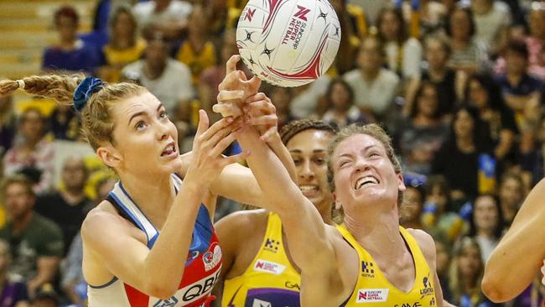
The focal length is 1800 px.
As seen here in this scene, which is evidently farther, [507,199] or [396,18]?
[396,18]

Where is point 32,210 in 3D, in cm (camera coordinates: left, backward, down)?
(211, -1581, 50)

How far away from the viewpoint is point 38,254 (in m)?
15.3

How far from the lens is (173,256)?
19.6 feet

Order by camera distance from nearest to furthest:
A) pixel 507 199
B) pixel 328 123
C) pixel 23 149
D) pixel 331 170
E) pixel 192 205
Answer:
1. pixel 192 205
2. pixel 331 170
3. pixel 328 123
4. pixel 507 199
5. pixel 23 149

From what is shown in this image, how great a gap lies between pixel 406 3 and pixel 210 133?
1232 cm

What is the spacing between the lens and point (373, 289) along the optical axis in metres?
6.75

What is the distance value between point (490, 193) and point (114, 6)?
733 centimetres

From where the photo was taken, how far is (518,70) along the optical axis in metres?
15.8

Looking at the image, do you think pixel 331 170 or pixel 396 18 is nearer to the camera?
pixel 331 170

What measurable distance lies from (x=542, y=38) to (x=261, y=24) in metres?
10.6

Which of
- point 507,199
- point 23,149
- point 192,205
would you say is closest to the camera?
point 192,205

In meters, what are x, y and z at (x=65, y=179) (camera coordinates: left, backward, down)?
(1.83, -15.93, 0.23)

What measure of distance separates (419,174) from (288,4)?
9021 millimetres

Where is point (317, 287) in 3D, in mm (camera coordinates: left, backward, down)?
(-163, -6555, 487)

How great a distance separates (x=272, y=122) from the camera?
20.1ft

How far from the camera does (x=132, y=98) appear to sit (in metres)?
6.94

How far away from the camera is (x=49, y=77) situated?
7.39 meters

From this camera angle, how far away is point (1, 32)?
22.7 meters

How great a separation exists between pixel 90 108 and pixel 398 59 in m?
10.3

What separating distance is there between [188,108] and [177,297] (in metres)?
10.0

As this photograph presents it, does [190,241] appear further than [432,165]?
No

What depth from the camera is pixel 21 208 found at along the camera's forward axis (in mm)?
15664
